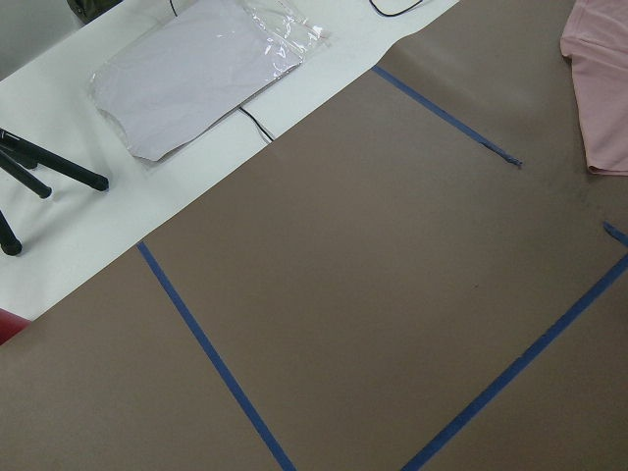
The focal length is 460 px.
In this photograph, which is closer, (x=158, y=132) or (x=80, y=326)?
(x=80, y=326)

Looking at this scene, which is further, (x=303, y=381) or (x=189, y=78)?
(x=189, y=78)

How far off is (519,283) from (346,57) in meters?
0.528

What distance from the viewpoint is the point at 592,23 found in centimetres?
60.8

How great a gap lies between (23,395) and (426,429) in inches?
17.52

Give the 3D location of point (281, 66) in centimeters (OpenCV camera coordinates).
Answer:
(-6.1, -31.3, 83.0)

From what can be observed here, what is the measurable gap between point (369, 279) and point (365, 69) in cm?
44.8

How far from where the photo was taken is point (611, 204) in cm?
48.7

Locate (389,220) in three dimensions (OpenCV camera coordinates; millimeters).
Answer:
(86, -21, 529)

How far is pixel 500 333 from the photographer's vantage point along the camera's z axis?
449 millimetres

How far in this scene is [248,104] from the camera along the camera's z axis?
31.68 inches

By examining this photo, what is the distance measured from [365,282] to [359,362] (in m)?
0.087

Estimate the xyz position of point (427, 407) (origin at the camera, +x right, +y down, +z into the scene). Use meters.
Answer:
(0.106, 0.160, 0.431)

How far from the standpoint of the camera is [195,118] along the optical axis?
2.645ft

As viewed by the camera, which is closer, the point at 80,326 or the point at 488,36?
the point at 80,326

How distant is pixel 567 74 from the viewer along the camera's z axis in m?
0.577

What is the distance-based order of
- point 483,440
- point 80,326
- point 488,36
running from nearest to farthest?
1. point 483,440
2. point 80,326
3. point 488,36

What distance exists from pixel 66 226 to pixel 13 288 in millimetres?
124

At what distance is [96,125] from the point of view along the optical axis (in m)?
0.852

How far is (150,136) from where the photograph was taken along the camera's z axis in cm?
80.8

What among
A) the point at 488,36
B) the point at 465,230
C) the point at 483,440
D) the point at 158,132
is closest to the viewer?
the point at 483,440

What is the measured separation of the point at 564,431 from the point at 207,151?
2.070 ft

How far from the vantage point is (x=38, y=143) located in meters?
0.860
